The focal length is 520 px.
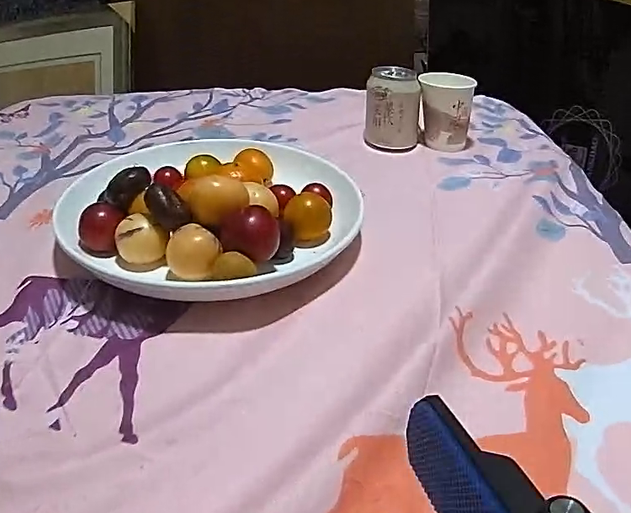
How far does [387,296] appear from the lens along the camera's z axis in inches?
14.42

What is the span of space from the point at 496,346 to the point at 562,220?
0.666 feet

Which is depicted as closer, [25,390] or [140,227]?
[25,390]

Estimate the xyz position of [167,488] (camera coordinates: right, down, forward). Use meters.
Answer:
(-0.068, 0.115, 0.229)

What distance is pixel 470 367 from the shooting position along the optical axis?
314 mm

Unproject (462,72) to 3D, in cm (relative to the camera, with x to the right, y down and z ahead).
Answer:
(42.0, -49.1, 132.4)

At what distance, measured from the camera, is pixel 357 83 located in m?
1.436

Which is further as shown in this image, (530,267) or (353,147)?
(353,147)

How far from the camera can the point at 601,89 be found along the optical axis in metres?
1.299

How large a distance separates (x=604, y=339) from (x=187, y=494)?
293mm

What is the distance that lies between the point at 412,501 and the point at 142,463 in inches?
5.44

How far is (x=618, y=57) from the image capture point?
4.107 ft

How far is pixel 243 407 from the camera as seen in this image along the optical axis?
278mm

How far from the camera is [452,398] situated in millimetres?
293

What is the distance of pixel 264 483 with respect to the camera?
9.18 inches

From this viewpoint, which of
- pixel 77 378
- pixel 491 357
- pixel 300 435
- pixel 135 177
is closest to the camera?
pixel 300 435

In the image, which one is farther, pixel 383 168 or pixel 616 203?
pixel 616 203

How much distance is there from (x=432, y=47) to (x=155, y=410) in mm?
1289

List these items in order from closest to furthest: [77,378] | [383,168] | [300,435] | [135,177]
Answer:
[300,435] → [77,378] → [135,177] → [383,168]

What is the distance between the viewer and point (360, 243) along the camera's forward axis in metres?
0.427

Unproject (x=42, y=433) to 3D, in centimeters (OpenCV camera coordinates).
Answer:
(-14.9, 10.1, 24.9)

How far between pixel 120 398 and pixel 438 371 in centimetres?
18.8

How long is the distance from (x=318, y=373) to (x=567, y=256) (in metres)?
0.257
